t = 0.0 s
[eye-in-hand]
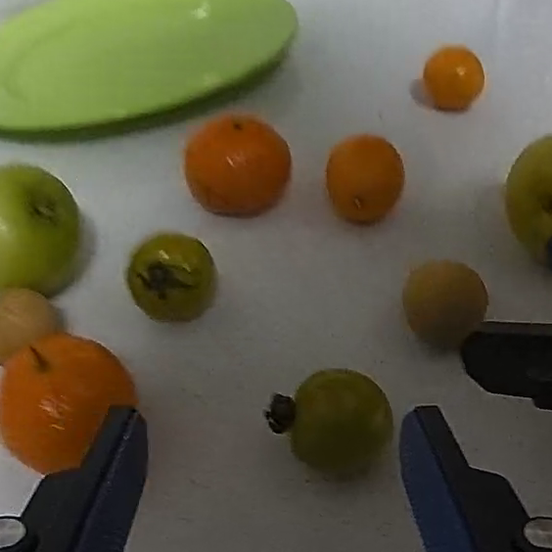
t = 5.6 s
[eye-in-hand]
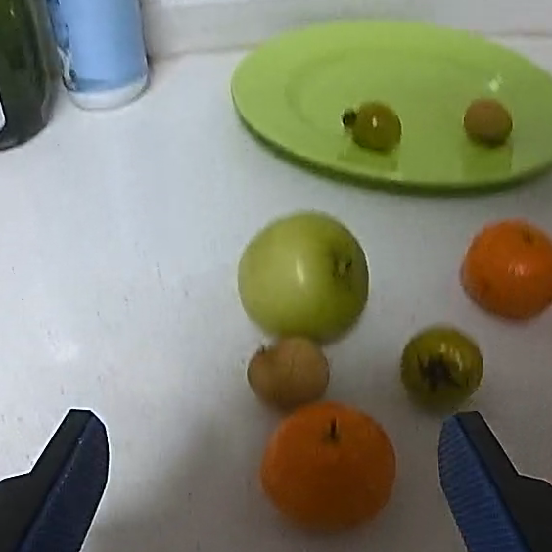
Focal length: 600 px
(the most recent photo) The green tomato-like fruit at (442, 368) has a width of 0.03m.
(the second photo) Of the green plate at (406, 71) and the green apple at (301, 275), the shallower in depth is the green apple.
